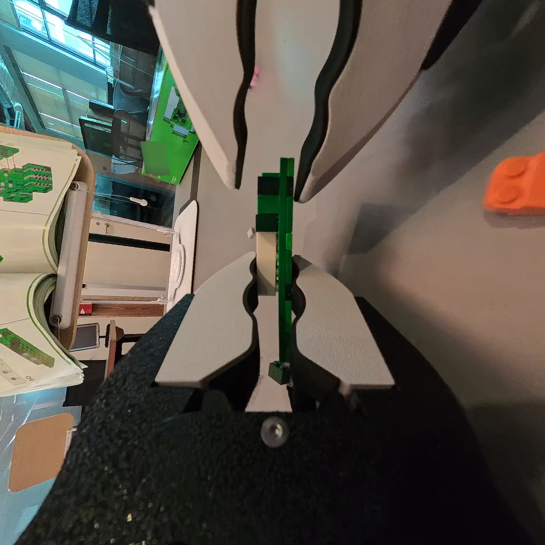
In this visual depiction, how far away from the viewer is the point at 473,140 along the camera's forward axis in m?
0.09

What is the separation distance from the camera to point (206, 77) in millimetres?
67

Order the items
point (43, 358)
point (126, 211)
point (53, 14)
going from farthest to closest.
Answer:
point (53, 14)
point (126, 211)
point (43, 358)

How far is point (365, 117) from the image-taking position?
0.240 ft

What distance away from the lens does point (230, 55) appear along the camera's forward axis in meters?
0.06

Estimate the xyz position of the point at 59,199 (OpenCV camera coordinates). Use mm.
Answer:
(-289, -100, 310)

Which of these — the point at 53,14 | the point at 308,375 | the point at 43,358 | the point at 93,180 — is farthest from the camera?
the point at 53,14

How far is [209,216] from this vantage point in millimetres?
342

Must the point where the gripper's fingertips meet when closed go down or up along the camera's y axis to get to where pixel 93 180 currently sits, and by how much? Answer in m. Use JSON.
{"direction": "up", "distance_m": 0.135}

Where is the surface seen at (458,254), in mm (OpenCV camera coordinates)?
(74, -7, 91)

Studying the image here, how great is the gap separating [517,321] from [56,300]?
44.6 cm

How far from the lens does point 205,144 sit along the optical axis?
8.7cm

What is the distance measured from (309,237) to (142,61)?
13.707 feet

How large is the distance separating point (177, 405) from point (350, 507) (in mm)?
42

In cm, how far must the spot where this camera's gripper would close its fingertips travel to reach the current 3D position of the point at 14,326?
33.4

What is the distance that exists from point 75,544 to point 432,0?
5.12 inches

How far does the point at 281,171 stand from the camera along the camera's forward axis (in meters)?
0.10

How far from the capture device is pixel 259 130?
0.774ft

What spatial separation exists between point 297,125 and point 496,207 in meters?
0.16

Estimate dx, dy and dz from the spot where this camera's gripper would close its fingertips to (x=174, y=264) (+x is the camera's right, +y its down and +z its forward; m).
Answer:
(-0.192, -0.008, 0.305)

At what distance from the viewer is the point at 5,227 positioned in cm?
29.1

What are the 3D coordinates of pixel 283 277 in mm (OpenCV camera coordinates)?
(5, 2, 109)

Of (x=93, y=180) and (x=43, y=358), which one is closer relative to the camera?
(x=43, y=358)

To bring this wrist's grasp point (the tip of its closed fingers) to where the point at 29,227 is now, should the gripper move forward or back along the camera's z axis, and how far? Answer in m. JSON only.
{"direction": "forward", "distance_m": 0.151}

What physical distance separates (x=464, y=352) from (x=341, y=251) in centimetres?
7.4

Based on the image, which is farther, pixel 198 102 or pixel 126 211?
pixel 126 211
